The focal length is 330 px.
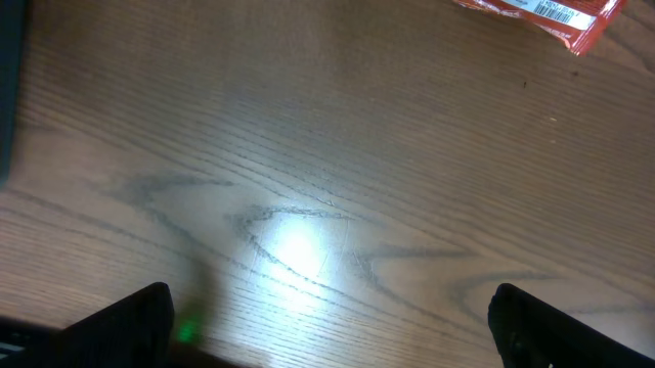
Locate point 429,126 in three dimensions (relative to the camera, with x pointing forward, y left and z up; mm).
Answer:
(261, -78, 46)

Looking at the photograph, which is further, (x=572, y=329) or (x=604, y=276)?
(x=604, y=276)

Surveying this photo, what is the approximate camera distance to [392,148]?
0.266 meters

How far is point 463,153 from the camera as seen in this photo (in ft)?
0.881

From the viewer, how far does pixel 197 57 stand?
0.243 metres

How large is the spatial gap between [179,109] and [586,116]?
31.9 centimetres

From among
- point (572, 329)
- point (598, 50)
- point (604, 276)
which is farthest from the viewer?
point (604, 276)

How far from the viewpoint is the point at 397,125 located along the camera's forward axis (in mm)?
261

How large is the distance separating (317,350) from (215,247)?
14.6cm

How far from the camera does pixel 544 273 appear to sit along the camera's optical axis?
30.5 centimetres

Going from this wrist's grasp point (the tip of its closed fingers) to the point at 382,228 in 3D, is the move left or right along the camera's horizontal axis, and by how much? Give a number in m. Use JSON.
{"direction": "right", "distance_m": 0.047}

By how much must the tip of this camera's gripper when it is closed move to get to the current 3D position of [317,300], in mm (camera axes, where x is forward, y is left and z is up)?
(216, 10, -74)

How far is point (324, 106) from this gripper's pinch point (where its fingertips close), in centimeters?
18.5

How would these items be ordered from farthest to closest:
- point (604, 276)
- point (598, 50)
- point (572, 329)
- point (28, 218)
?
point (604, 276) > point (28, 218) > point (598, 50) > point (572, 329)

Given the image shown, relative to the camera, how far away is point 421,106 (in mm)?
256

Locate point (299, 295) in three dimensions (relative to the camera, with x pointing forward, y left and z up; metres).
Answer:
(0.309, 0.028, -0.104)

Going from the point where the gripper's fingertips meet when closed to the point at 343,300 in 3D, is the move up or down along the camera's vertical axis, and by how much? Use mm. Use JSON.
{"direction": "down", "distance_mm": 74}

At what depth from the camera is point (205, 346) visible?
327 millimetres

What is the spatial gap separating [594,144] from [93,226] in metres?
0.425

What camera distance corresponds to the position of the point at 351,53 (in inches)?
9.58

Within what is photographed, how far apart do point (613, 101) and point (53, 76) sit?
1.406 ft

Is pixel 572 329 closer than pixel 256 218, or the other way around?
pixel 572 329

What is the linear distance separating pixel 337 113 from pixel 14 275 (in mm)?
324

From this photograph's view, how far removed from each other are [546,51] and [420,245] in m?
0.180

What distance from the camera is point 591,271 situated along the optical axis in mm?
305

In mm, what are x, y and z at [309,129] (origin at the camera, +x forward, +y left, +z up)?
(261, 16, 43)

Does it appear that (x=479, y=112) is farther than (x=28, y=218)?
No
